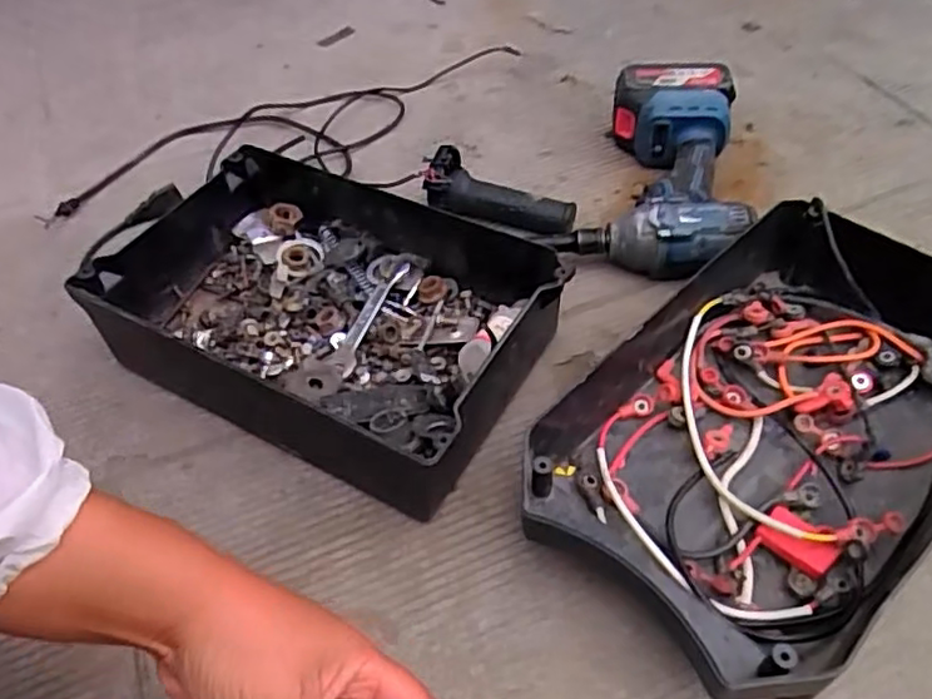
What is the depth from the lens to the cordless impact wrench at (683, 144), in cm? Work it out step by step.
Edge pixels: (665, 63), (665, 279)
Actual size across the line of sight ≈ 20.4 cm
Size in the image = 279 − 63 = 216 px
Focal length ≈ 750 px
Distance = focal length × actual size / size in the image = 750 × 20.4 / 216 = 70.8 cm
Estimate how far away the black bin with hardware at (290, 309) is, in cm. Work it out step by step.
Edge pixels: (137, 210), (511, 402)
Actual size across the line of sight ≈ 33.5 cm
Size in the image = √((511 − 137)² + (402 − 210)²) = 420 px
Distance = focal length × actual size / size in the image = 750 × 33.5 / 420 = 59.8 cm
